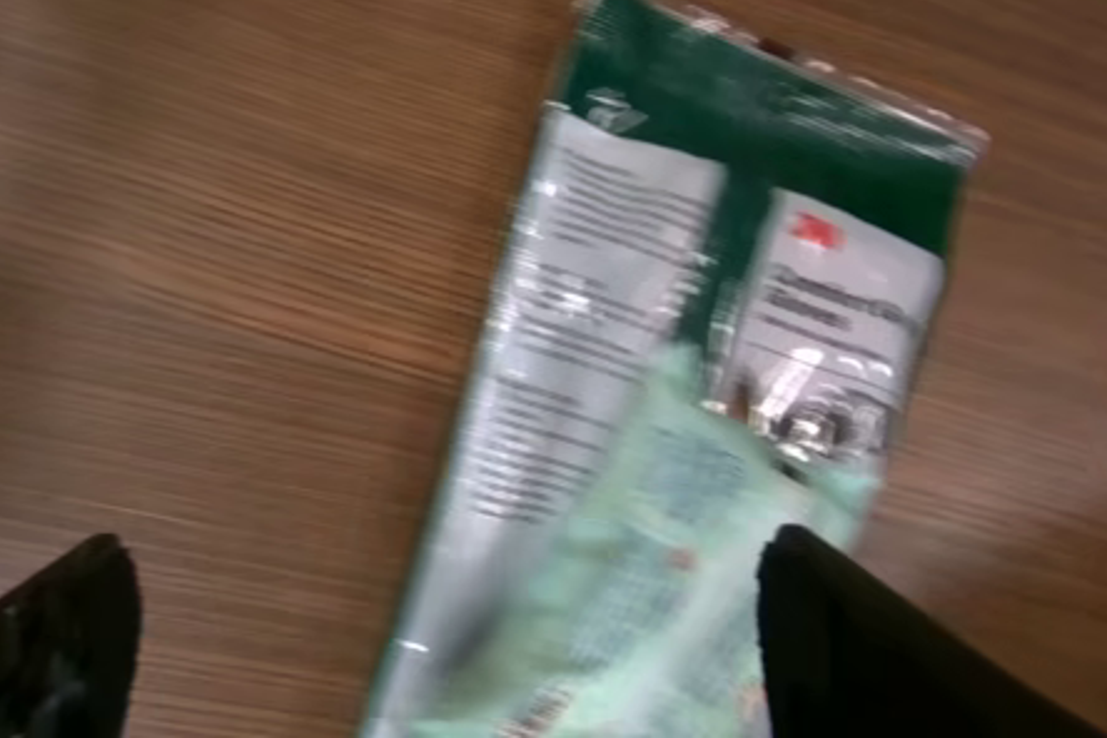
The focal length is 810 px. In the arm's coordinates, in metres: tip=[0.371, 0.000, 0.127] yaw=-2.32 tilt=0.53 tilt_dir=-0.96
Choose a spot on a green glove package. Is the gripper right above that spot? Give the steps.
Green glove package: pixel (716, 290)
Where the gripper would land: (386, 437)
Offset right in the image ≈ 0.094 m
Offset up in the image ≈ 0.044 m
Image right, in the arm's axes = (cos(yaw), sin(yaw)) = (cos(-2.32), sin(-2.32)) = (-0.681, -0.732)
Image up, in the arm's axes = (-sin(yaw), cos(yaw)) = (0.732, -0.681)
Move = offset right * image right + offset up * image up = 0.094 * (-0.681, -0.732) + 0.044 * (0.732, -0.681) = (-0.032, -0.099) m
Goal = tip + move = (0.371, 0.000) + (-0.032, -0.099) = (0.339, -0.099) m
Length of the move = sqrt((-0.032)^2 + (-0.099)^2) = 0.104 m
Lined up (within 0.02 m)? 0.104 >= 0.02, so no
